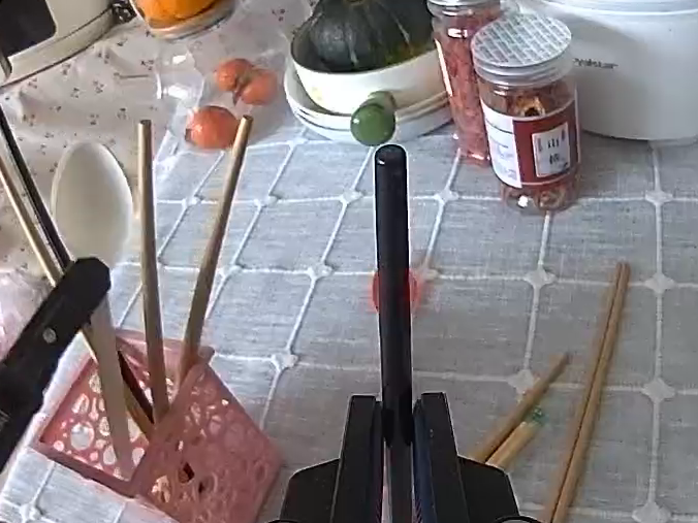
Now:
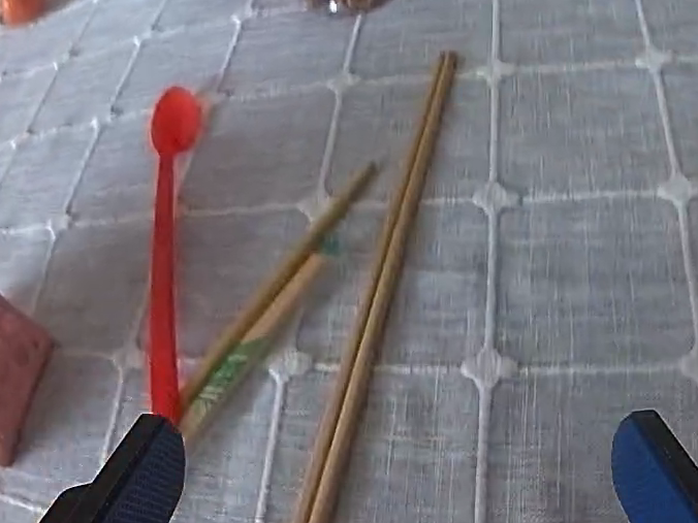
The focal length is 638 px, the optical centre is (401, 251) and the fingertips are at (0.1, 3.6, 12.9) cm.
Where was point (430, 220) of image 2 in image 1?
[611, 403]
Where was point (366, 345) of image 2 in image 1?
[565, 494]
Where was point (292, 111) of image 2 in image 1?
[496, 297]
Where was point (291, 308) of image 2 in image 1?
[506, 462]
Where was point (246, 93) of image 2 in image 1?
[454, 273]
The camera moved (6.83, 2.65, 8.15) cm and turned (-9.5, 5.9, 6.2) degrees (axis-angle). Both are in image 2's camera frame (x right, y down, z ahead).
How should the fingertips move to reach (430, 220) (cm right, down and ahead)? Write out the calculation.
Same point in image 1: (611, 403)
Lens distortion: too large to triangulate
Depth by eye ≈ 24.1 cm
Right of the camera = (x − centre x) × depth / focal length = (430 − 401) × 24.1 / 638 = 1.1 cm
Down from the camera = (y − centre y) × depth / focal length = (220 − 251) × 24.1 / 638 = -1.2 cm
Offset = (right, down, depth) − fingertips = (1.1, -1.2, 24.1) − (0.1, 3.6, 12.9) = (1.0, -4.8, 11.2) cm
Between the fingers? no
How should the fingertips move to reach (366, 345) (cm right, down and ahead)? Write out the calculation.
Same point in image 1: (565, 494)
Lens distortion: too large to triangulate
Depth by eye ≈ 21.6 cm
Right of the camera = (x − centre x) × depth / focal length = (366 − 401) × 21.6 / 638 = -1.2 cm
Down from the camera = (y − centre y) × depth / focal length = (345 − 251) × 21.6 / 638 = 3.2 cm
Offset = (right, down, depth) − fingertips = (-1.2, 3.2, 21.6) − (0.1, 3.6, 12.9) = (-1.3, -0.4, 8.7) cm
Between the fingers? no
